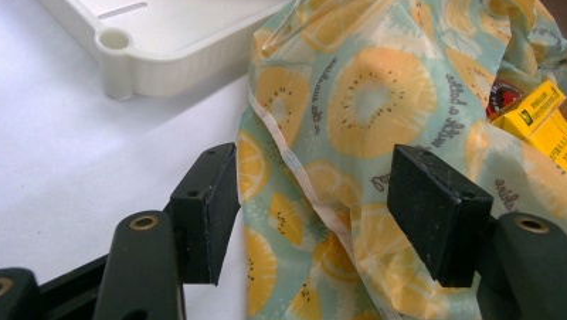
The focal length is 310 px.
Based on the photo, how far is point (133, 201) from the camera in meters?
0.154

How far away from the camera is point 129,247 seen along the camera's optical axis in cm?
6.0

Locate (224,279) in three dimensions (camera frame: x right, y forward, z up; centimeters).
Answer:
(-2.9, 15.1, -5.9)

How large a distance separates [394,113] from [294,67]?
0.063 m

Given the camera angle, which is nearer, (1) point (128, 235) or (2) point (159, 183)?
(1) point (128, 235)

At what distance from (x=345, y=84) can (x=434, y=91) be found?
33 millimetres

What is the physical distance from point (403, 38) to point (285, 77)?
62 millimetres

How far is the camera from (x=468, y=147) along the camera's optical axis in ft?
0.332

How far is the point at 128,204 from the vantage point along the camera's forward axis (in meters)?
0.153

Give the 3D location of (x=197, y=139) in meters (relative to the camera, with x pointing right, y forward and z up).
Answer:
(-0.051, 0.183, 0.012)

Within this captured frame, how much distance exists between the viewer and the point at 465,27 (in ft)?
0.538

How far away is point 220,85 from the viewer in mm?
206

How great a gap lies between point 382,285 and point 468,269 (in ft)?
0.163

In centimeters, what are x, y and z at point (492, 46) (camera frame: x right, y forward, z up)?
(11.7, 17.2, 6.4)

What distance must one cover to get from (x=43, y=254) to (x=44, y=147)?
5.3 cm

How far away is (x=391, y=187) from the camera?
9.3 centimetres

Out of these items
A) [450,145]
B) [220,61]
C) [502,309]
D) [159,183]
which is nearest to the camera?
[502,309]

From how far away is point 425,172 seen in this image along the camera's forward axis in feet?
0.251

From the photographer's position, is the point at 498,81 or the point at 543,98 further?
the point at 498,81

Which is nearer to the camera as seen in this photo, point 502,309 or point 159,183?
point 502,309

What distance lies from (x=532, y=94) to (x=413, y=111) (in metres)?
0.074

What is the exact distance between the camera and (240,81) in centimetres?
21.3

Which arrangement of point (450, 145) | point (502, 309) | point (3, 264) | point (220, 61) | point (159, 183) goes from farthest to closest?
point (220, 61), point (159, 183), point (3, 264), point (450, 145), point (502, 309)
